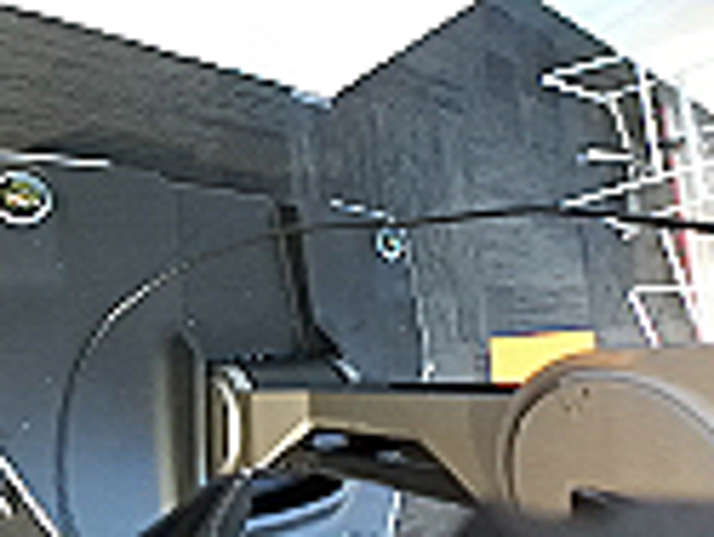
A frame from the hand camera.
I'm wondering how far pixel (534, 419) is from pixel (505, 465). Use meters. approximately 0.035 m
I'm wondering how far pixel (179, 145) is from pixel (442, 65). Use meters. approximately 0.944 m
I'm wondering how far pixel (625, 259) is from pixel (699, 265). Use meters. approximately 0.722 m
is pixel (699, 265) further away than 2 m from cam yes
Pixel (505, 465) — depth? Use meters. approximately 0.287 m
